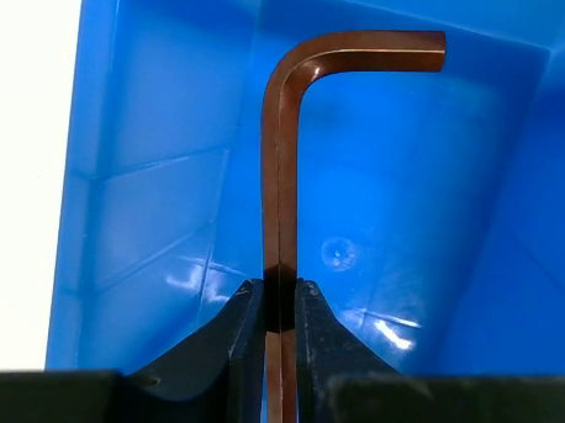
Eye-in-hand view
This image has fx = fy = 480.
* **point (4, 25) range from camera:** 247 mm
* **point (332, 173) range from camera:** 226 mm
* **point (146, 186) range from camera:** 162 mm
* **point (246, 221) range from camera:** 240 mm
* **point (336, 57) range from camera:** 123 mm
